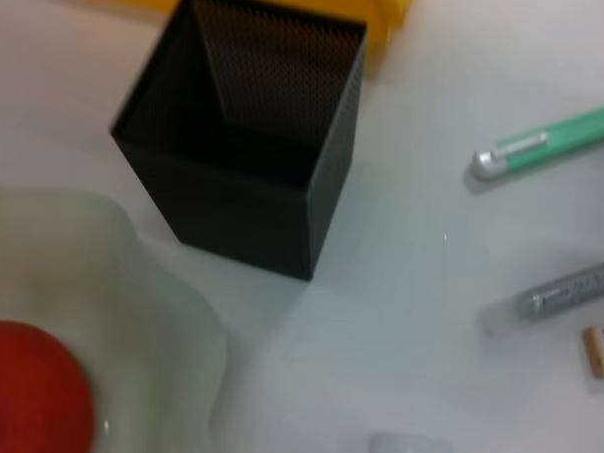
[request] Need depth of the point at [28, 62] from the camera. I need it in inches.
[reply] 13.9 in.
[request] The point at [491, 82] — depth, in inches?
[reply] 13.2 in.
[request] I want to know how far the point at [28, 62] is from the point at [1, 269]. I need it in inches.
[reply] 5.5 in.
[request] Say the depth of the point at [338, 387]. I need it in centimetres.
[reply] 27.8 cm.
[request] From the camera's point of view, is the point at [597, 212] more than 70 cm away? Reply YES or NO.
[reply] NO.
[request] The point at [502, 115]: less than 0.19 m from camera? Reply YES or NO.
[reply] NO.
